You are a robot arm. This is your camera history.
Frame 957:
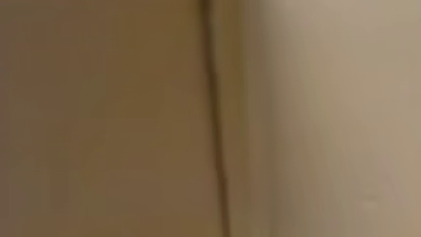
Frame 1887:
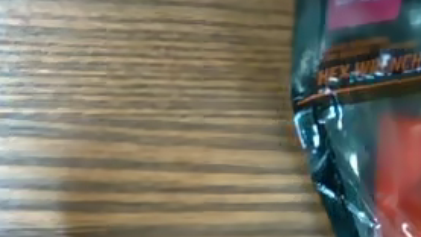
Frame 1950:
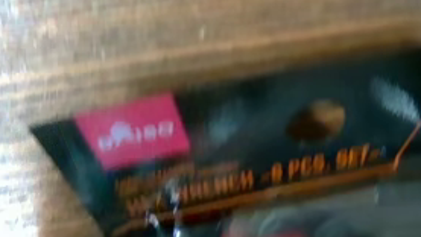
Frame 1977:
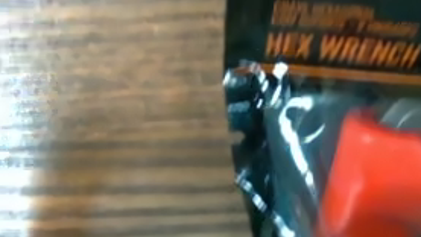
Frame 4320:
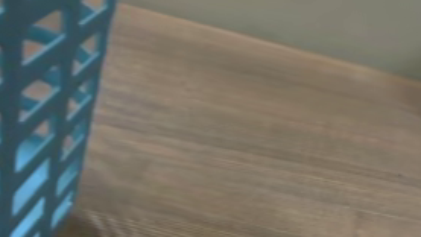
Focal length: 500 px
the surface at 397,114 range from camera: 519 millimetres
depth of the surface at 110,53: 521 millimetres
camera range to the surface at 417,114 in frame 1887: 92 millimetres
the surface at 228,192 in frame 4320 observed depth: 374 millimetres
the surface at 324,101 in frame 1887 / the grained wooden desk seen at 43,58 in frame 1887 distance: 53 millimetres
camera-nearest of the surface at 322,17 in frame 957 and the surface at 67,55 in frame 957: the surface at 67,55 in frame 957
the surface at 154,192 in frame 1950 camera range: 92 millimetres
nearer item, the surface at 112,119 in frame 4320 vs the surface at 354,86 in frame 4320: the surface at 112,119 in frame 4320
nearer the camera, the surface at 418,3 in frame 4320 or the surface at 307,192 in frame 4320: the surface at 307,192 in frame 4320
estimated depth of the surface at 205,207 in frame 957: 779 millimetres
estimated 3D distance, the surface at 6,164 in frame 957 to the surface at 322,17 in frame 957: 428 millimetres
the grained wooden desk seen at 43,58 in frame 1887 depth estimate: 97 millimetres
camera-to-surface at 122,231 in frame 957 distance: 680 millimetres
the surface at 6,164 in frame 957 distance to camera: 564 millimetres
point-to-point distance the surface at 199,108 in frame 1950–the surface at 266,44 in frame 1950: 16 millimetres
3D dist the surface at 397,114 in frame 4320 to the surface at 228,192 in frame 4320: 246 millimetres
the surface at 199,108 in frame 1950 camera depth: 86 millimetres
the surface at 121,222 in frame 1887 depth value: 112 millimetres
